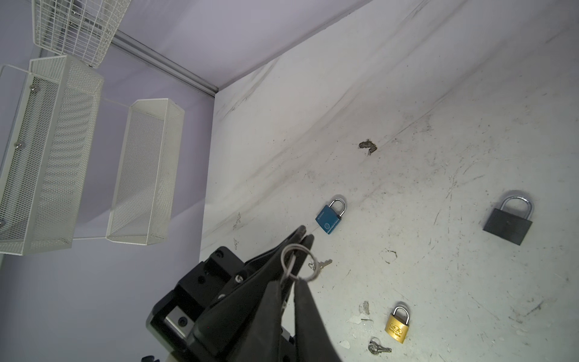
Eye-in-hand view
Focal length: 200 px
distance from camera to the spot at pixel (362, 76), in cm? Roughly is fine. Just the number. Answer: 38
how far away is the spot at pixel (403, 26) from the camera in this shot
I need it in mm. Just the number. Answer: 350
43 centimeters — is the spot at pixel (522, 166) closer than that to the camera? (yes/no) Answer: yes
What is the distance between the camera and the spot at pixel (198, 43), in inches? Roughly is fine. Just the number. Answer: 22
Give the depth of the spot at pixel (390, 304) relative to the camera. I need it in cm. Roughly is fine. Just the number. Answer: 30
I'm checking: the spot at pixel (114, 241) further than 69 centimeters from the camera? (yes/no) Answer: no
